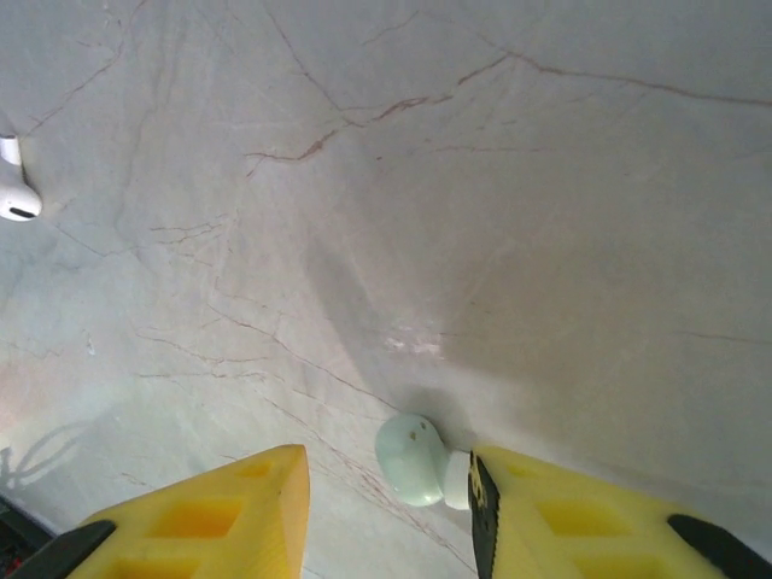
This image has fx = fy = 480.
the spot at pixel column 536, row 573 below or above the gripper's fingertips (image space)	below
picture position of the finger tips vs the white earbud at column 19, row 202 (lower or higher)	lower
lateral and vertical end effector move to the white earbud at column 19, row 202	139 mm left / 24 mm up
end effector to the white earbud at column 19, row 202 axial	106 mm
